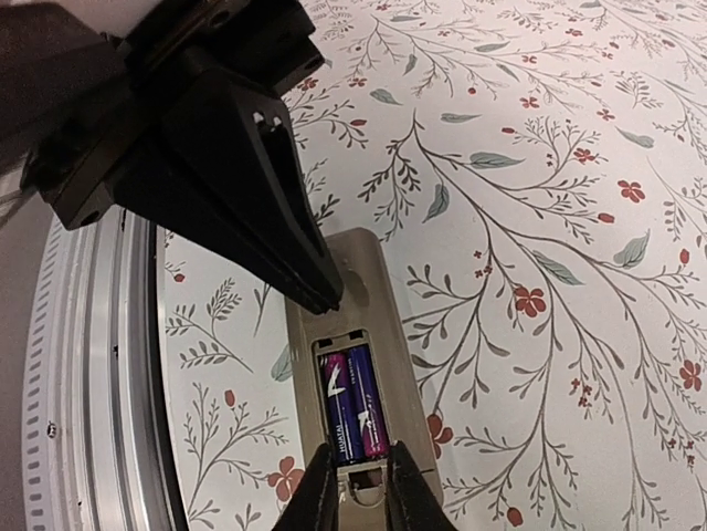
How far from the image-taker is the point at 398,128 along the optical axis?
235 mm

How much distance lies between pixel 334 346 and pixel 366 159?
0.412ft

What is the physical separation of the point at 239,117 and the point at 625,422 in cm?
17.5

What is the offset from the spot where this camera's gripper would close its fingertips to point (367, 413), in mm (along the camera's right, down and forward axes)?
(3, 3, 37)

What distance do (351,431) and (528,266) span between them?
10.9 centimetres

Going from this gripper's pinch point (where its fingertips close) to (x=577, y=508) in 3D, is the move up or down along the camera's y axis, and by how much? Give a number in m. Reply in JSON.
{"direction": "down", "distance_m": 0.042}

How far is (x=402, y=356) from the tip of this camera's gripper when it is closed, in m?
0.053

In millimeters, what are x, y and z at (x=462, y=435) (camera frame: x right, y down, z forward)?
(43, 68, 135)

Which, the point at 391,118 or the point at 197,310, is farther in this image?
the point at 391,118

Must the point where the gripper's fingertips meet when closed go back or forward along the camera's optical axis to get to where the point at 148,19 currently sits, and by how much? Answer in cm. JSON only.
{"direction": "back", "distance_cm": 1.9}

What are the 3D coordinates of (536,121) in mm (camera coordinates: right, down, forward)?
(116, -90, 211)

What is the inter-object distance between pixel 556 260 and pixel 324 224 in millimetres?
123

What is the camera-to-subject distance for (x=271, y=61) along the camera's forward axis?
0.378ft

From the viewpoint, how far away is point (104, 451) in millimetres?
164

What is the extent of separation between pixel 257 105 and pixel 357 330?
0.091m

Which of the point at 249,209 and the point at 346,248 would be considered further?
the point at 346,248

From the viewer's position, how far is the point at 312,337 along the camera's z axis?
149 mm

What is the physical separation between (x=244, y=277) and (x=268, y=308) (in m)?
0.027

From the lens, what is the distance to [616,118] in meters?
0.197

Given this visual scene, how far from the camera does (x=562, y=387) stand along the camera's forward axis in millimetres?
133

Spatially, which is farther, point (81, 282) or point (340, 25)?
point (340, 25)

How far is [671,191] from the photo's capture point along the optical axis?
0.529 feet

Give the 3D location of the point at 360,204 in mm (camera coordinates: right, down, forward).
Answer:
(3, -33, 208)

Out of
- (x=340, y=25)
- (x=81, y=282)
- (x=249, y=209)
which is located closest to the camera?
(x=249, y=209)

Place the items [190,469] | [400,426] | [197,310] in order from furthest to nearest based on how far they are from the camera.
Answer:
1. [197,310]
2. [190,469]
3. [400,426]

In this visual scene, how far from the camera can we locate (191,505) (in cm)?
14.2

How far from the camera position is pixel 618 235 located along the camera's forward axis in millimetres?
159
